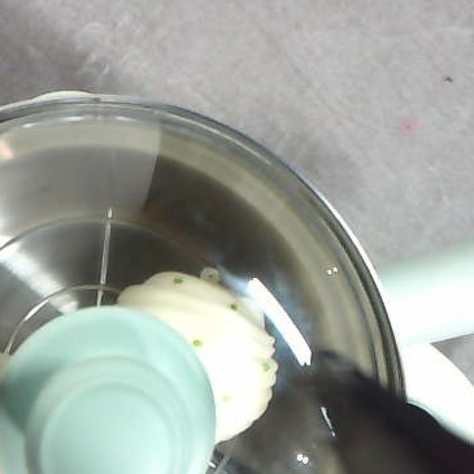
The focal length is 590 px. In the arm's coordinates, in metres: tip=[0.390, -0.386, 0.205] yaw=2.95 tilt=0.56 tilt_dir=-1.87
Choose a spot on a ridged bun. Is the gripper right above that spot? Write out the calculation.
Ridged bun: at (226, 339)
Going straight down, the gripper lands at: (156, 372)
Offset right in the picture ≈ 0.023 m
Offset up in the picture ≈ 0.008 m
Picture right, in the arm's axes = (cos(yaw), sin(yaw)) = (cos(2.95), sin(2.95)) = (-0.982, 0.190)
Picture up, in the arm's axes = (-sin(yaw), cos(yaw)) = (-0.190, -0.982)
Move = offset right * picture right + offset up * picture up = 0.023 * (-0.982, 0.190) + 0.008 * (-0.190, -0.982) = (-0.024, -0.003) m
Goal = tip + move = (0.390, -0.386) + (-0.024, -0.003) = (0.366, -0.389) m
Distance to move = sqrt((-0.024)^2 + (-0.003)^2) = 0.024 m
Lined up (within 0.02 m)? 0.024 >= 0.02, so no
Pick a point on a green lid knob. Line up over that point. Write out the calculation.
Green lid knob: at (104, 417)
Going straight down, the gripper lands at: (156, 372)
Offset right in the picture ≈ -0.011 m
Offset up in the picture ≈ -0.007 m
Picture right, in the arm's axes = (cos(yaw), sin(yaw)) = (cos(2.95), sin(2.95)) = (-0.982, 0.190)
Picture up, in the arm's axes = (-sin(yaw), cos(yaw)) = (-0.190, -0.982)
Move = offset right * picture right + offset up * picture up = -0.011 * (-0.982, 0.190) + (-0.007) * (-0.190, -0.982) = (0.012, 0.005) m
Goal = tip + move = (0.390, -0.386) + (0.012, 0.005) = (0.402, -0.381) m
Distance to move = sqrt(0.012^2 + 0.005^2) = 0.013 m
Already lined up (within 0.02 m)? 0.013 < 0.02, so yes
